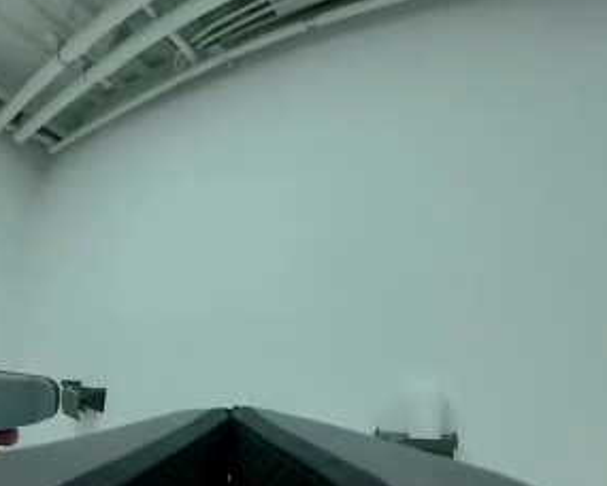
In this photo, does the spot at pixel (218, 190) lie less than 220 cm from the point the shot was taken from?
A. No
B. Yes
B. Yes
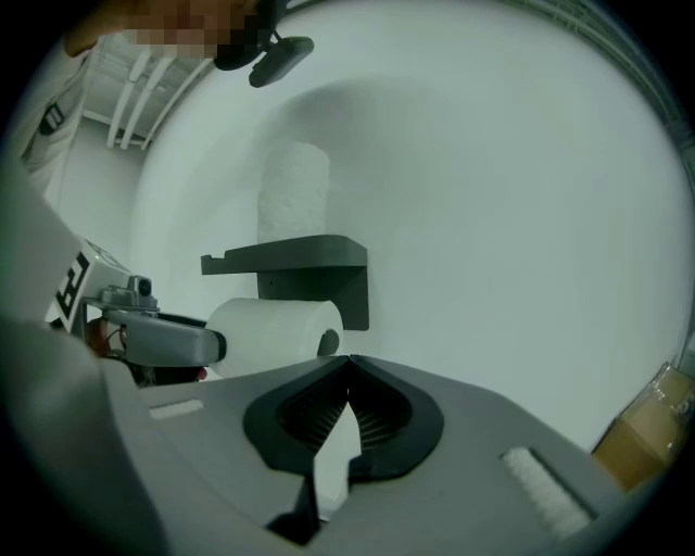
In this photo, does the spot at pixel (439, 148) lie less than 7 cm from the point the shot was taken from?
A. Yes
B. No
B. No
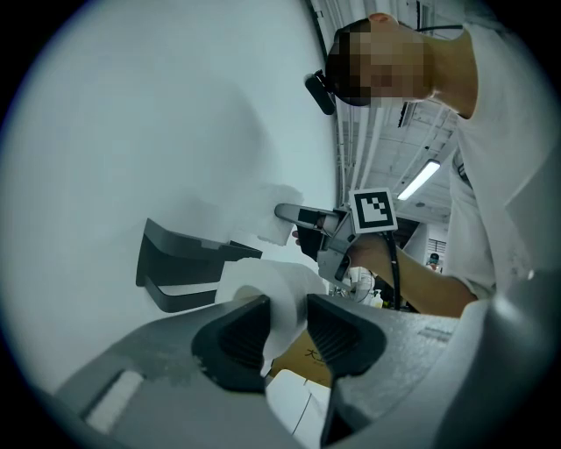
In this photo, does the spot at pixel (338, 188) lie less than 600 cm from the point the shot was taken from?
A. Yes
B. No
A. Yes
